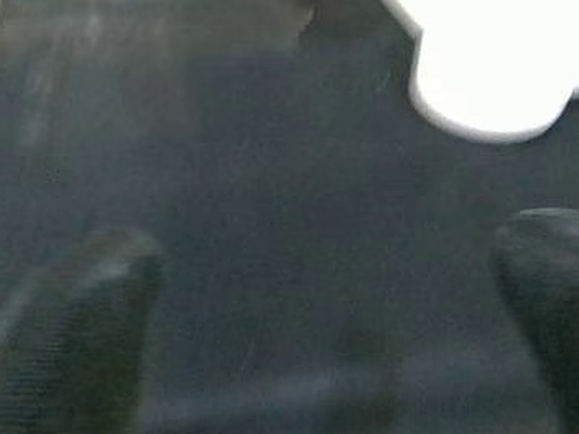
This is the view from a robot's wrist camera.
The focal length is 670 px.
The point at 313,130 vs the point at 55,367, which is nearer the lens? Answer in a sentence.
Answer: Of the point at 313,130 and the point at 55,367, the shallower in depth is the point at 55,367.
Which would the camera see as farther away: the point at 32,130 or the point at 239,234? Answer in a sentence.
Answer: Comparing the point at 239,234 and the point at 32,130, the more distant object is the point at 32,130.
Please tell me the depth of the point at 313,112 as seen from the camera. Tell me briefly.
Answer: The point at 313,112 is at a depth of 247 millimeters.
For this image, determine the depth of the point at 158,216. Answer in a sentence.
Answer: From the lens, the point at 158,216 is about 209 millimeters away.
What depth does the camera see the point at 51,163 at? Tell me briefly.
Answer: The point at 51,163 sits 225 millimeters from the camera.
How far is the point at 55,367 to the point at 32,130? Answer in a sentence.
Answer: The Euclidean distance from the point at 55,367 to the point at 32,130 measures 188 millimeters.
